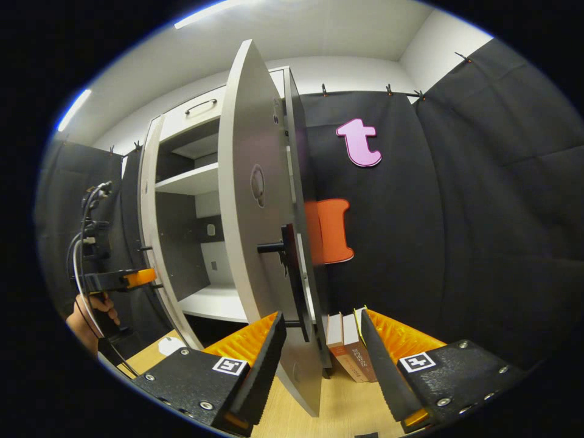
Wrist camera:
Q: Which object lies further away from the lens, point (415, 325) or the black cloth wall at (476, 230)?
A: point (415, 325)
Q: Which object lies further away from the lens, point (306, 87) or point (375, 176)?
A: point (306, 87)
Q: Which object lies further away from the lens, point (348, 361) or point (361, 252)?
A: point (361, 252)
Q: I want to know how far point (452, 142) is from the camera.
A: 58.9 cm
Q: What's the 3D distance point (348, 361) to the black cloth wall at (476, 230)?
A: 74.3 cm
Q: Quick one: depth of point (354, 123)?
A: 74.5 cm
